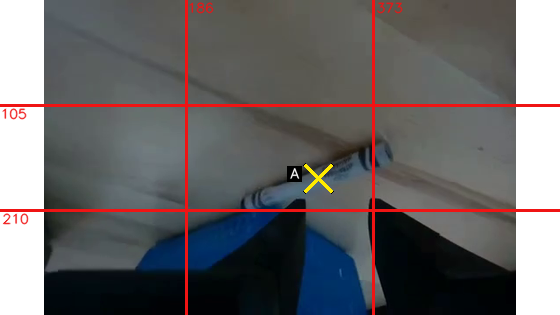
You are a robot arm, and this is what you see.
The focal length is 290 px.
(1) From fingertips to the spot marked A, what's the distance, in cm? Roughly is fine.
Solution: 2
